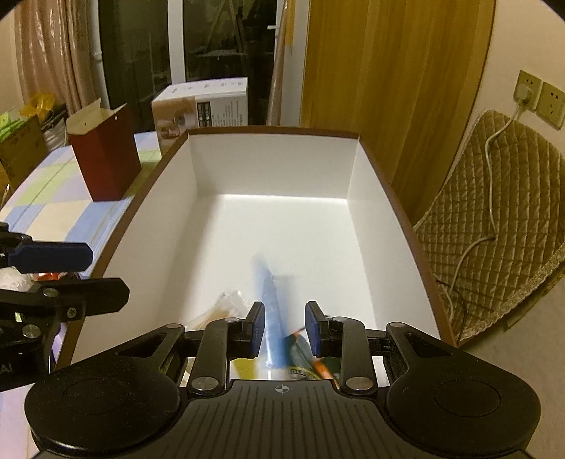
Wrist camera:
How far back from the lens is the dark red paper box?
13.2 inches
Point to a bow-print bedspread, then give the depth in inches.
bow-print bedspread not found
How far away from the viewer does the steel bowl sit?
can't see any steel bowl
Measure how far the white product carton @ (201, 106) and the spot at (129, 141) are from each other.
5.8 inches
